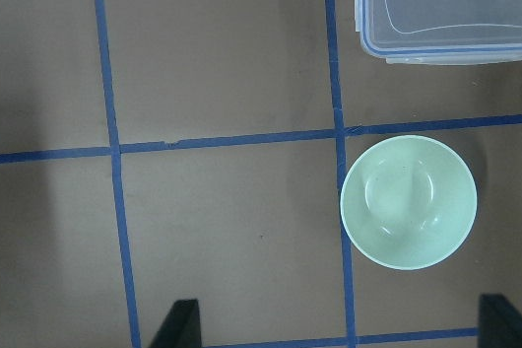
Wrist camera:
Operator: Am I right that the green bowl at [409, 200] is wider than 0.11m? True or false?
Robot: True.
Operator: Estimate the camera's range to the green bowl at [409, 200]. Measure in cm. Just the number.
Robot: 49.6
